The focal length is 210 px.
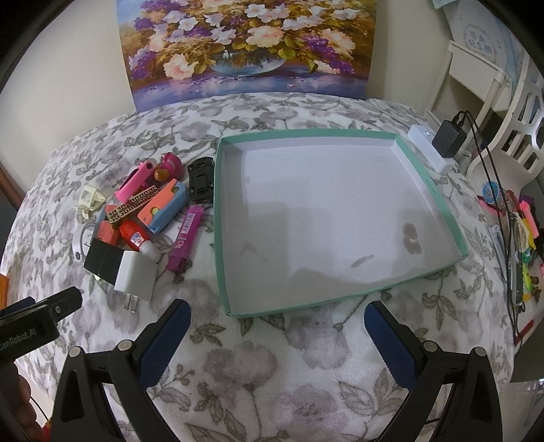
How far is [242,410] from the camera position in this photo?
0.466 ft

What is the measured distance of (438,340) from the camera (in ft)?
0.541

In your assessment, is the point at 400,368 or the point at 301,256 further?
the point at 301,256

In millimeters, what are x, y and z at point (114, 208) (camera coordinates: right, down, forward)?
(-205, -39, 206)

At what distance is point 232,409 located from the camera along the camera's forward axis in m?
0.142

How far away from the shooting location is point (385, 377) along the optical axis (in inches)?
6.02

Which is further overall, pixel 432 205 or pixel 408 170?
pixel 408 170

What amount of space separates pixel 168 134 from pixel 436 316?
1.584 ft

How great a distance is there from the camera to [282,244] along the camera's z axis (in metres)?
0.218

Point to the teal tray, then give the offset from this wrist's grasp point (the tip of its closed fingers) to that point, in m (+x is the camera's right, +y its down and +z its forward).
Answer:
(221, 238), offset (-0.054, -0.038, 0.072)

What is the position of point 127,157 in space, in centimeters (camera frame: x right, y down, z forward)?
(-26.4, -14.6, 28.3)

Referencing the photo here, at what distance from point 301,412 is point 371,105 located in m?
0.577

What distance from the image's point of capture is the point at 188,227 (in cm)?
21.8

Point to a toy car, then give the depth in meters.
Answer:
(201, 179), 0.233 meters

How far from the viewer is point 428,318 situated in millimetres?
178

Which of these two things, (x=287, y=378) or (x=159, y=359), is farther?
(x=287, y=378)

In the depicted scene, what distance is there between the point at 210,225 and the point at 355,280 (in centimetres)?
17.0

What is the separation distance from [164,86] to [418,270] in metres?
0.619

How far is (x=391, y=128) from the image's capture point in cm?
34.1
